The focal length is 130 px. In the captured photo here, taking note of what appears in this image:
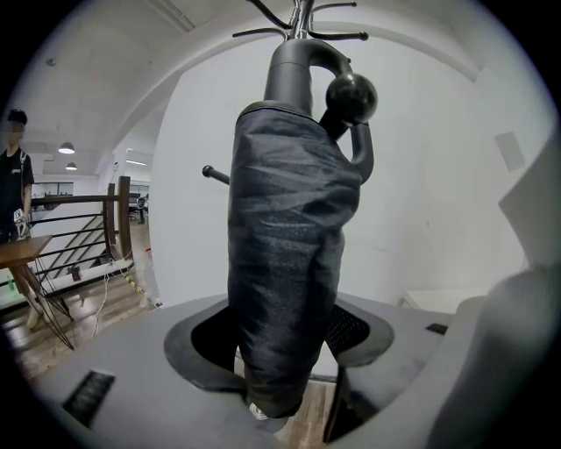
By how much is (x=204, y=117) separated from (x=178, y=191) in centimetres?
44.8

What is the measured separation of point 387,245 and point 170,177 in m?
1.15

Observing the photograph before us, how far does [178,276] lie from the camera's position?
697 millimetres

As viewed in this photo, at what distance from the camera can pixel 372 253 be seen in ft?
1.36

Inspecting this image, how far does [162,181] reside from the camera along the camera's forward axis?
2.242 feet

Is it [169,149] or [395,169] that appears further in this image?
[169,149]

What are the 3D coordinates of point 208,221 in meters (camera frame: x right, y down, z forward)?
(-0.346, -0.014, 0.587)

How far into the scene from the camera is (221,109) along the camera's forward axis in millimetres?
522

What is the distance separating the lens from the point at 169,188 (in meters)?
0.66

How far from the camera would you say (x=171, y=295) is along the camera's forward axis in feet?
2.47

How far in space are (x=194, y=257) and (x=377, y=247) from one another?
2.795ft

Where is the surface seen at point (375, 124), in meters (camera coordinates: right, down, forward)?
(0.360, -0.381, 0.364)

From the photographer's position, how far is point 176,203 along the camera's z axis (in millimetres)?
648

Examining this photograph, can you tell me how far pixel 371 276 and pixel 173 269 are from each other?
109.1 centimetres

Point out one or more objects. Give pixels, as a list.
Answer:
- folded black umbrella (289, 263)

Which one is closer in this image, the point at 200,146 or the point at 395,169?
the point at 395,169

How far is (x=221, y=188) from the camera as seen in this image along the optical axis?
1.811 feet
